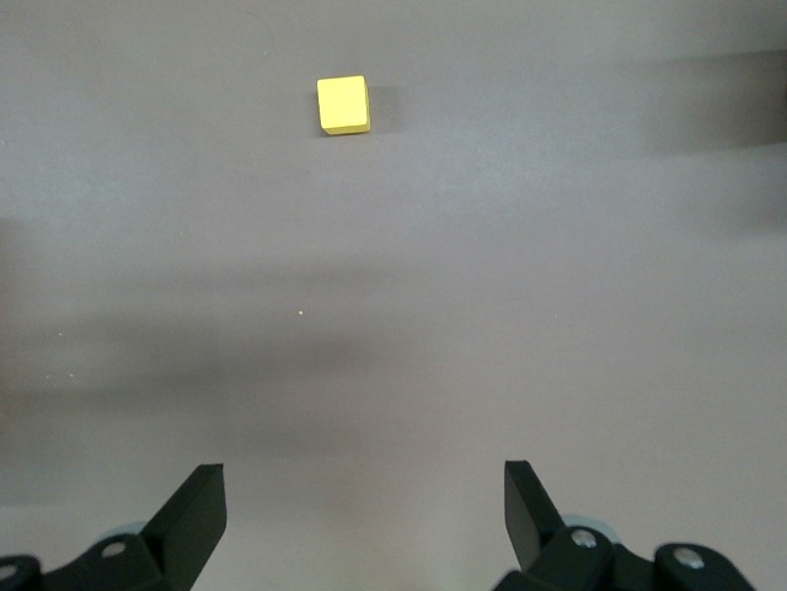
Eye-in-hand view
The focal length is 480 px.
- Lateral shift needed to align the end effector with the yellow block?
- left 4.2 cm
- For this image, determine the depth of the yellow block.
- 49.6 cm
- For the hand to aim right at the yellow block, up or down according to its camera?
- up
